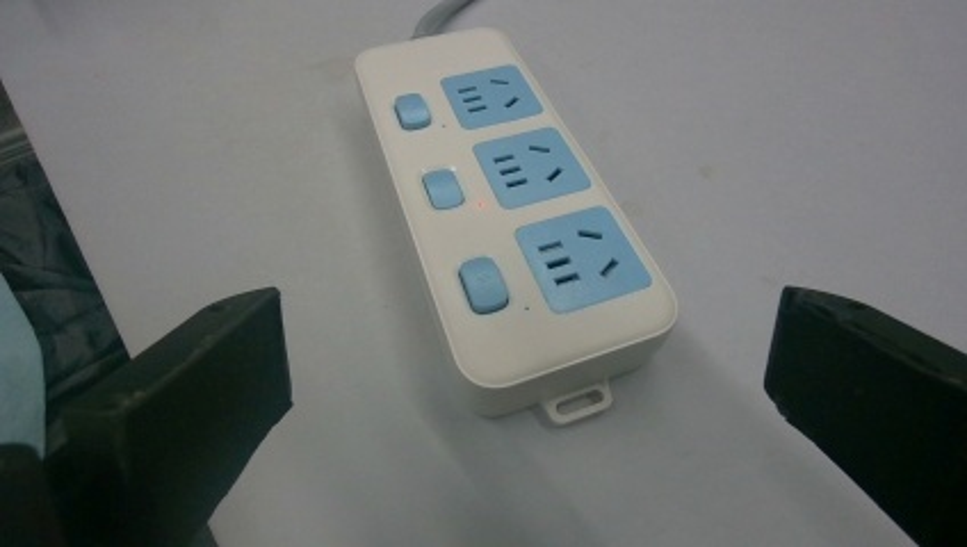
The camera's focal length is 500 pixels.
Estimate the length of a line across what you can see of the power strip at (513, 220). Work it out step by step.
True size ≈ 6.8 cm
Edge pixels: (417, 252), (606, 191)
Size in pixels = √((606 − 417)² + (252 − 191)²) = 199 px
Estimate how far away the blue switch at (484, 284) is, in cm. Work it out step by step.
True size ≈ 1.1 cm
Edge pixels: (467, 291), (500, 278)
Size in pixels = √((500 − 467)² + (291 − 278)²) = 35 px
Depth = focal length × true size ÷ size in pixels = 500 × 1.1 ÷ 35 = 15.7 cm
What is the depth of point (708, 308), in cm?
17.9
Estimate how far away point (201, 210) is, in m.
0.201
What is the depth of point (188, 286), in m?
0.181
